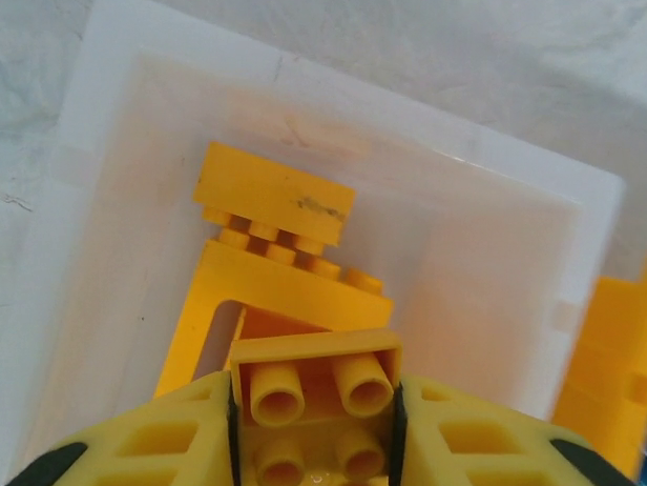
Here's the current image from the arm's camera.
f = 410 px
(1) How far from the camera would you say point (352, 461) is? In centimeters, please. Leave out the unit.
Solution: 7.9
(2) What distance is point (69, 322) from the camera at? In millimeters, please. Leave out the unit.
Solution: 84
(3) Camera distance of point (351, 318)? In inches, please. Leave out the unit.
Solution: 5.3
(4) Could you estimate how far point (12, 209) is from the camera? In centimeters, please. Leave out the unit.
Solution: 14.6
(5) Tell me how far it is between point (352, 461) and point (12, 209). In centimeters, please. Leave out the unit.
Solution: 14.7
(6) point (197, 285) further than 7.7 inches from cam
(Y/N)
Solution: N
